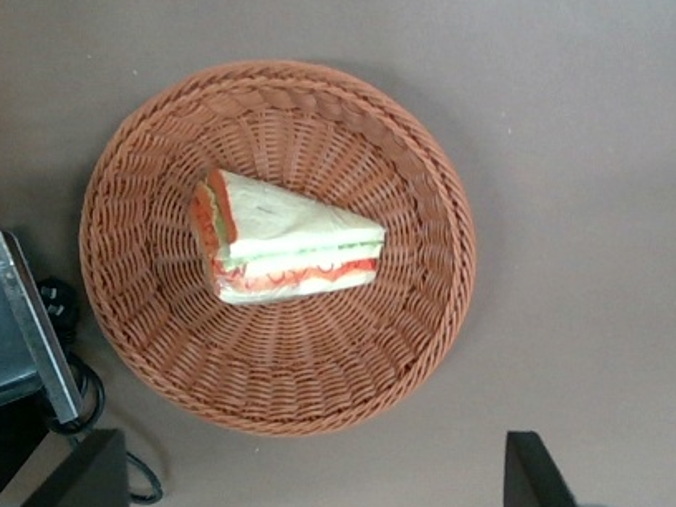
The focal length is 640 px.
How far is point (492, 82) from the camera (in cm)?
49.5
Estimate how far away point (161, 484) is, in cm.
59.6
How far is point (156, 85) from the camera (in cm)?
49.3
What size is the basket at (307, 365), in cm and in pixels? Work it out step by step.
True size ≈ 29.1 cm
Opposite edges: (82, 248), (474, 248)
Size in pixels = 474 - 82 = 392 px
